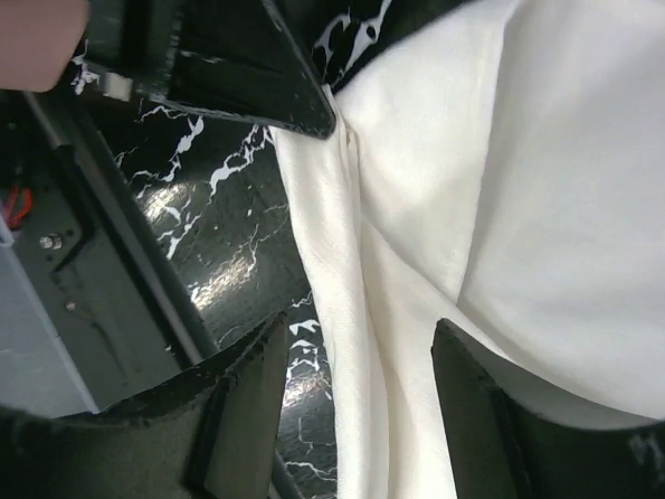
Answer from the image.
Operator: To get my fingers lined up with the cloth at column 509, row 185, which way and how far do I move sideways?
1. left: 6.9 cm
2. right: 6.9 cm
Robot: 2
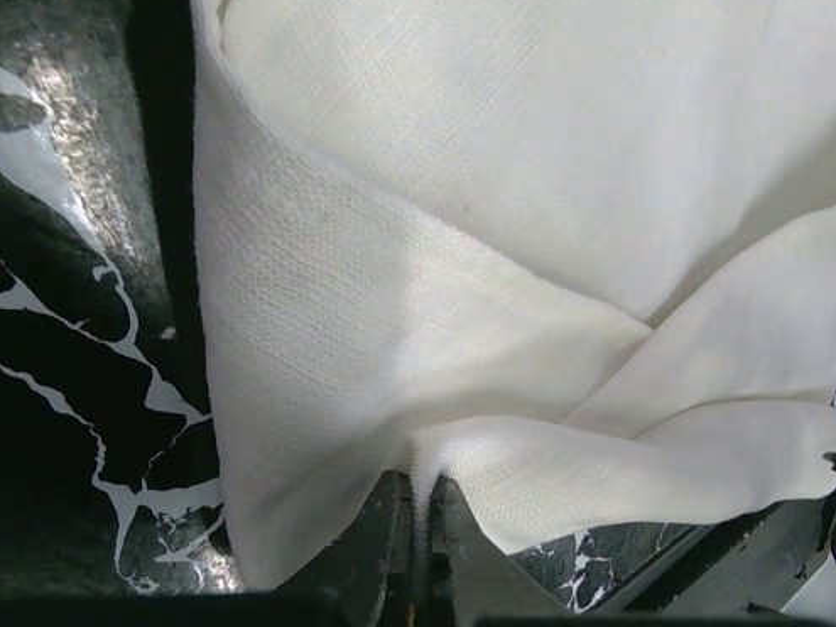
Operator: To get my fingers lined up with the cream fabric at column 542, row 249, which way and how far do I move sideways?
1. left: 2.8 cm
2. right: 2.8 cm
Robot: 2
